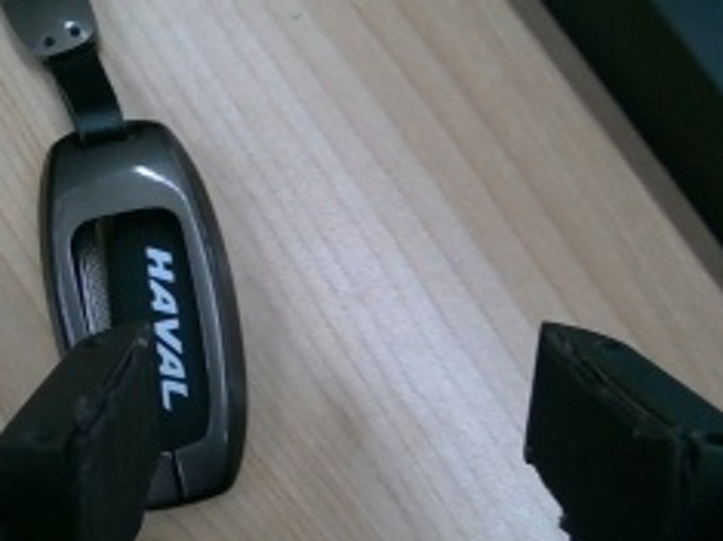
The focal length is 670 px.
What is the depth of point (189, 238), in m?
0.150
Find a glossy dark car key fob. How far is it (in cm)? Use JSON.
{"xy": [133, 256], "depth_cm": 15.2}
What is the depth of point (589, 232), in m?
0.176
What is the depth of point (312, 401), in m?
0.165
